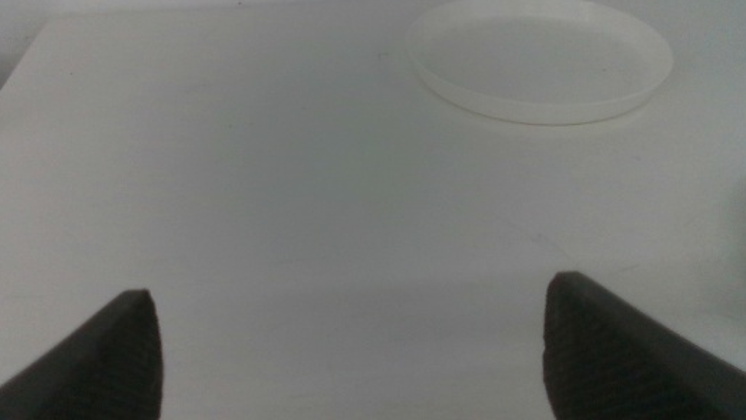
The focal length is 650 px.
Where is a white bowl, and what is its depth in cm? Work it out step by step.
Pixel: (538, 56)
Edge pixels: (404, 49), (672, 70)
Span in the image = sqrt((672 - 404)^2 + (70 - 49)^2) = 269 px
True span: about 19.2 cm
Distance from the camera = focal length * true span / span in the image = 650 * 19.2 / 269 = 46.4 cm
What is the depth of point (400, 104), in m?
0.462
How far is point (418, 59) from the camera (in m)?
0.508
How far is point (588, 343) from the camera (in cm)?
10.1
